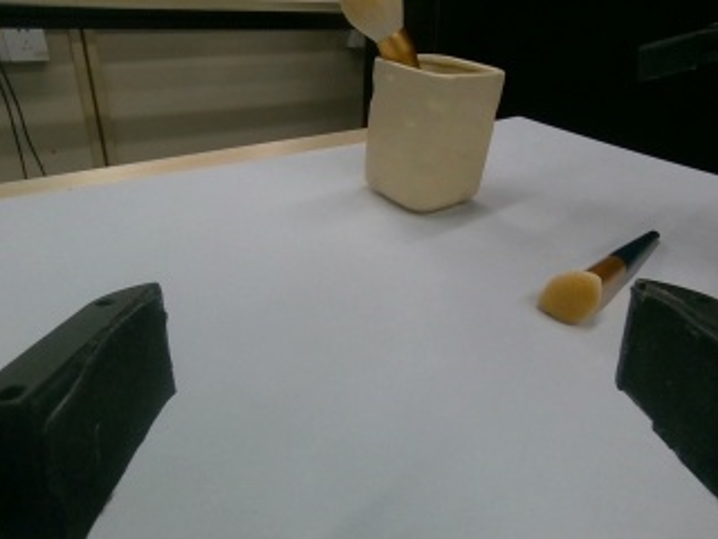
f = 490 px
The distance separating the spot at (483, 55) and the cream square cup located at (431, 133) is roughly 93.6 cm.
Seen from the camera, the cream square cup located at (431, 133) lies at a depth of 35.7 cm.
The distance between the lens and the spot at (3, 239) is 30.9 cm.
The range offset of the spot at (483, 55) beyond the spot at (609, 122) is 27.3 cm.
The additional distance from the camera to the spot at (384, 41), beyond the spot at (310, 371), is 13.3 cm.
